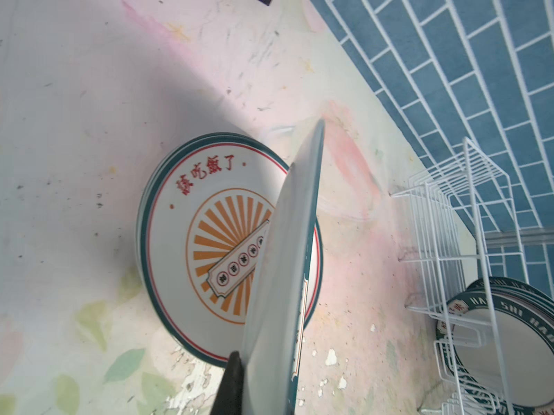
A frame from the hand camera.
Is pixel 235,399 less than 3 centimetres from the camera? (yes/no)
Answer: no
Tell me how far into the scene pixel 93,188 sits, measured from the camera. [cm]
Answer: 15.2 centimetres
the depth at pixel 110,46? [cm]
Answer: 18.1 centimetres
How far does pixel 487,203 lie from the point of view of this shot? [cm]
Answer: 71.8 centimetres
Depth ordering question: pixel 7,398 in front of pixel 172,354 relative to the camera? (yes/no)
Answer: yes
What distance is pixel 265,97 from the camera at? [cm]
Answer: 28.9 centimetres
